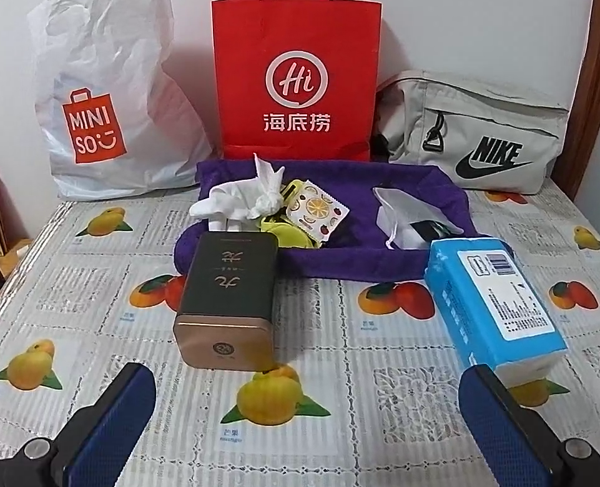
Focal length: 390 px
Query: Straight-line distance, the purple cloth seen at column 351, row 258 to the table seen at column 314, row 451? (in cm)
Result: approx 20.3 centimetres
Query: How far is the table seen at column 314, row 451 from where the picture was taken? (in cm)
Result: The camera is 26.5 centimetres from the table seen at column 314, row 451.
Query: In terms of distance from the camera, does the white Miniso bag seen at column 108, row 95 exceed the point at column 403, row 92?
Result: no
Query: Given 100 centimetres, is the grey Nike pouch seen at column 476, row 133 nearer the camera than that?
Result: yes
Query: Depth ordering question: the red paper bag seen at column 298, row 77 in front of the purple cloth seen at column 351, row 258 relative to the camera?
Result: no
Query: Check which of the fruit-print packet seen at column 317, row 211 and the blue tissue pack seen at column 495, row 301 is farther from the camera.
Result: The more distant is the fruit-print packet.
